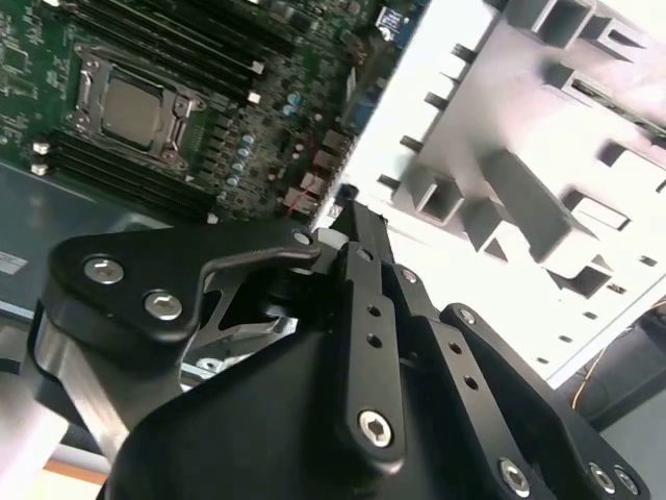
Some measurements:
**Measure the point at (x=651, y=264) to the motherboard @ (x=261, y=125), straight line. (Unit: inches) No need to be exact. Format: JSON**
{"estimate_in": 16}

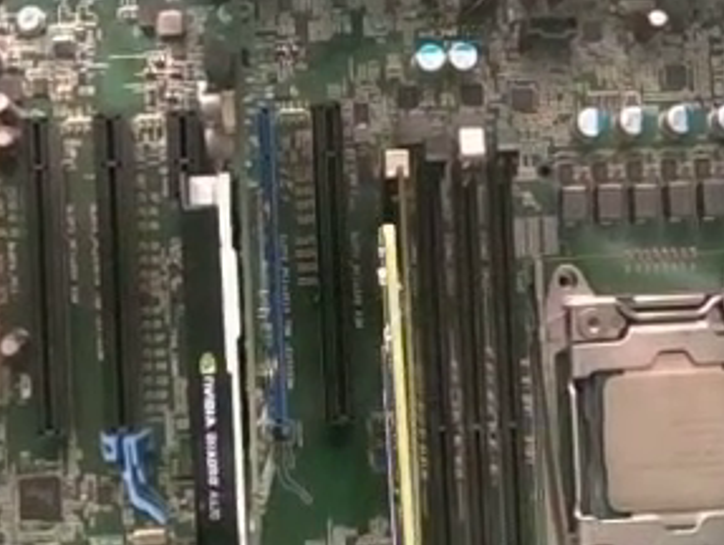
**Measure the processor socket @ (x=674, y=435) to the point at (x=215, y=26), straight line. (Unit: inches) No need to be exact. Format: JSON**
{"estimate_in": 7}

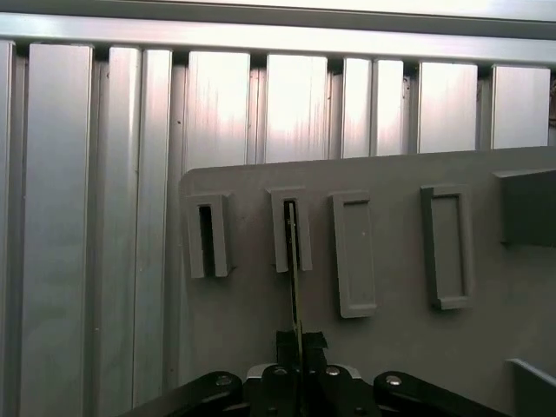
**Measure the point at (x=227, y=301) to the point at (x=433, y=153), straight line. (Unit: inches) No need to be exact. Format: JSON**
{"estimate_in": 5}

